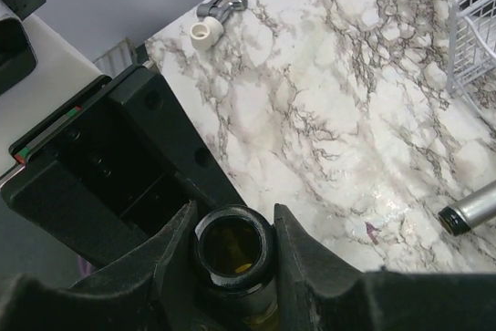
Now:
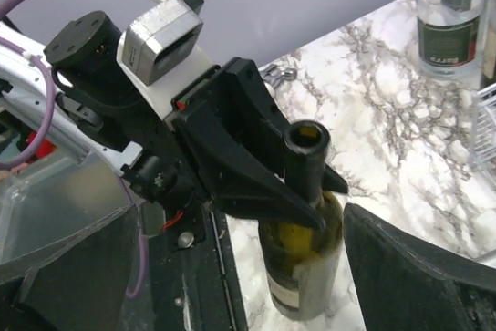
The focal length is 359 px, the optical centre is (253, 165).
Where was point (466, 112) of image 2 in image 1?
[442, 27]
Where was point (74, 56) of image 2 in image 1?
moved
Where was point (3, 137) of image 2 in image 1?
out of view
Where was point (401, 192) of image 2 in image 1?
[372, 131]
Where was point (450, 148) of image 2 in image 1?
[426, 72]
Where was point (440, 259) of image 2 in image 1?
on the gripper
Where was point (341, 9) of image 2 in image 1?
out of view
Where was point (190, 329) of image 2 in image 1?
hidden
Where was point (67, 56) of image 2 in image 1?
moved
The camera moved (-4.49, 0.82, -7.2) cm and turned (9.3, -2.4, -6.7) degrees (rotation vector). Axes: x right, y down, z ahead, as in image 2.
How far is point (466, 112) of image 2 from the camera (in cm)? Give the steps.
Same point in image 1: (442, 27)
Lens distortion: small
Corrected for the turn = (442, 27) rotated by (-9.3, 2.4, 6.7) degrees = (464, 111)
Shift in x = 464 - 466 = -2 px, too small to triangulate
Depth by eye ≈ 53.7 cm
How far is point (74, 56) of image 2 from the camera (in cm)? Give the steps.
Same point in image 1: it moved, so can't triangulate
Depth by eye ≈ 24.5 cm
